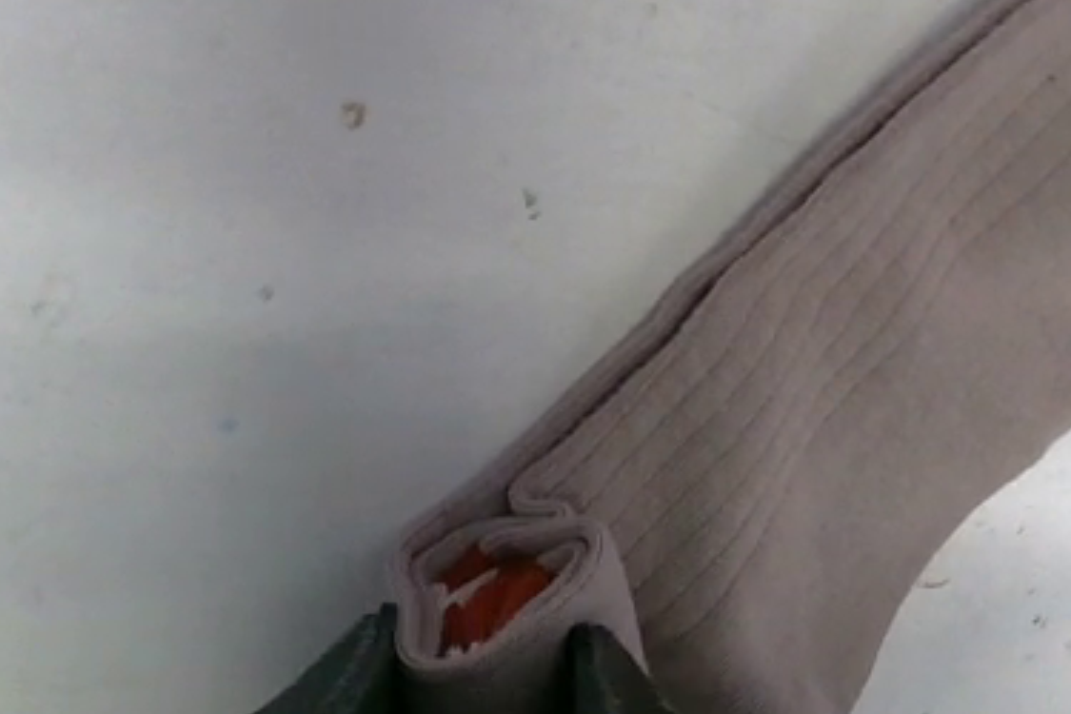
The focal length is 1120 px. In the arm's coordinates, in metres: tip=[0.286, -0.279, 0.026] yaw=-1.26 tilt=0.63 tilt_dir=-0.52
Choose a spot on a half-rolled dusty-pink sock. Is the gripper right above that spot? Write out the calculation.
Half-rolled dusty-pink sock: pixel (738, 498)
Going straight down, the gripper lands at: (488, 645)
Offset right in the image ≈ 0.047 m
Offset up in the image ≈ 0.008 m
Image right, in the arm's axes = (cos(yaw), sin(yaw)) = (cos(-1.26), sin(-1.26)) = (0.306, -0.952)
Image up, in the arm's axes = (-sin(yaw), cos(yaw)) = (0.952, 0.306)
Move = offset right × image right + offset up × image up = 0.047 × (0.306, -0.952) + 0.008 × (0.952, 0.306) = (0.022, -0.042) m
Target = tip + move = (0.286, -0.279) + (0.022, -0.042) = (0.308, -0.321) m
Length of the move = √(0.022² + (-0.042)²) = 0.047 m
Lined up (within 0.02 m)? 0.047 ≥ 0.02, so no
